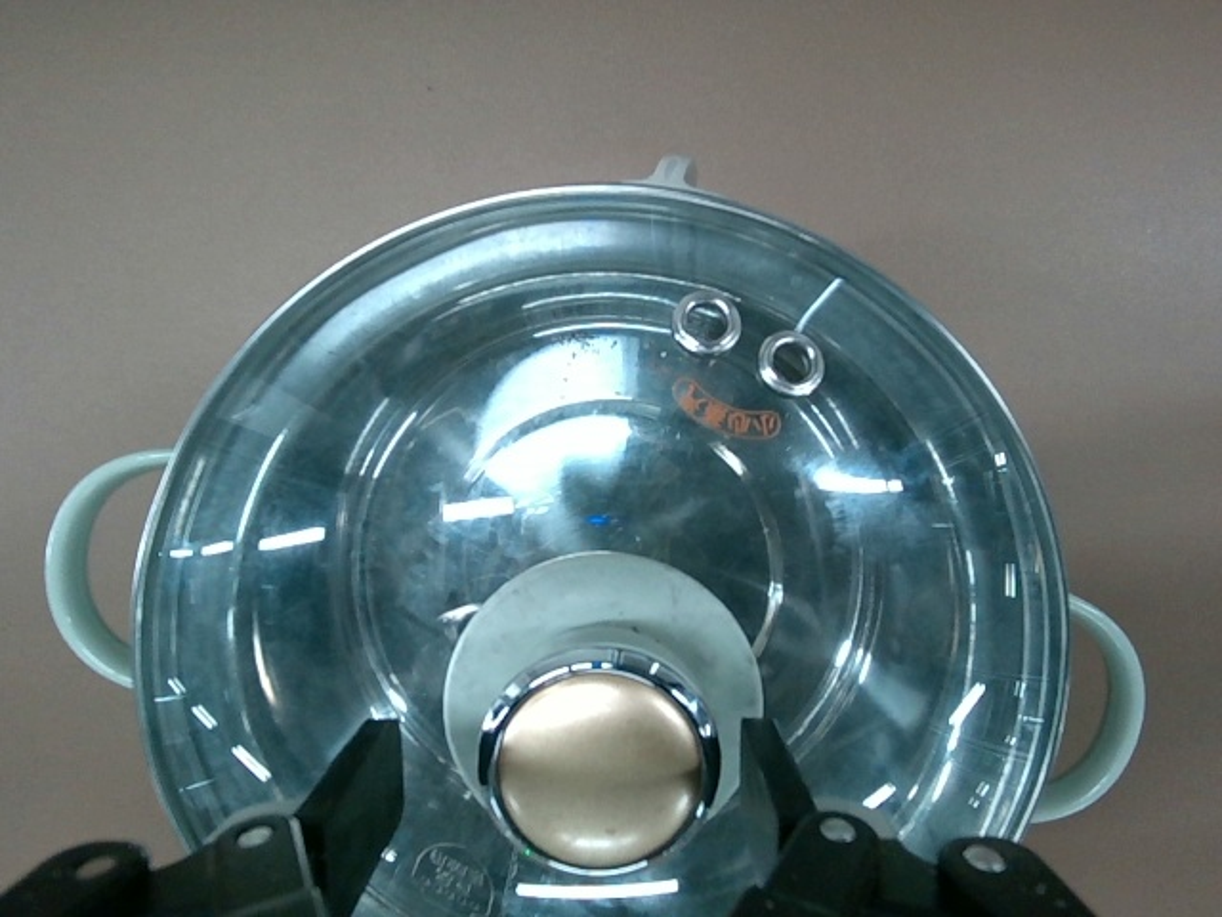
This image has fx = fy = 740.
I'm curious how wide the lid knob is.
Answer:
3.8 cm
What's the depth of the lid knob in this frame?
Answer:
13.4 cm
